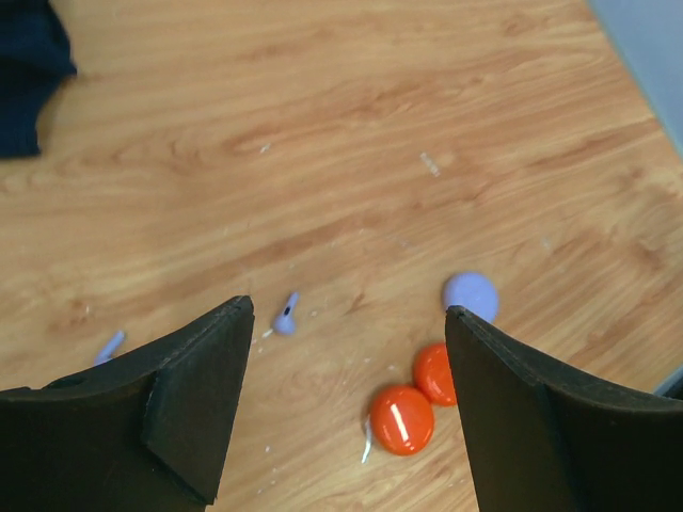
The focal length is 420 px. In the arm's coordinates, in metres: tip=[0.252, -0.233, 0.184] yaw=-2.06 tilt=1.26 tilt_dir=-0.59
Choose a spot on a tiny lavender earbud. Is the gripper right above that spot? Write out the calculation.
Tiny lavender earbud: at (286, 316)
Going straight down, the gripper lands at: (271, 364)
Offset right in the picture ≈ 0.005 m
Offset up in the picture ≈ 0.033 m
Picture right, in the arm's axes = (cos(yaw), sin(yaw)) = (cos(-2.06), sin(-2.06)) = (-0.470, -0.883)
Picture up, in the arm's axes = (-sin(yaw), cos(yaw)) = (0.883, -0.470)
Move = offset right × picture right + offset up × picture up = 0.005 × (-0.470, -0.883) + 0.033 × (0.883, -0.470) = (0.027, -0.020) m
New position = tip + move = (0.252, -0.233) + (0.027, -0.020) = (0.279, -0.253) m
Distance to move = √(0.027² + (-0.020)²) = 0.034 m
Lined up (within 0.02 m)? 0.034 ≥ 0.02, so no
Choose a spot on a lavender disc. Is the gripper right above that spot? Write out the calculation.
Lavender disc: at (471, 292)
Going straight down, the gripper lands at: (271, 364)
Offset right in the picture ≈ 0.157 m
Offset up in the picture ≈ 0.067 m
Picture right, in the arm's axes = (cos(yaw), sin(yaw)) = (cos(-2.06), sin(-2.06)) = (-0.470, -0.883)
Picture up, in the arm's axes = (-sin(yaw), cos(yaw)) = (0.883, -0.470)
Move = offset right × picture right + offset up × picture up = 0.157 × (-0.470, -0.883) + 0.067 × (0.883, -0.470) = (-0.015, -0.170) m
New position = tip + move = (0.252, -0.233) + (-0.015, -0.170) = (0.237, -0.403) m
Distance to move = √((-0.015)² + (-0.170)²) = 0.171 m
Lined up (within 0.02 m)? 0.171 ≥ 0.02, so no
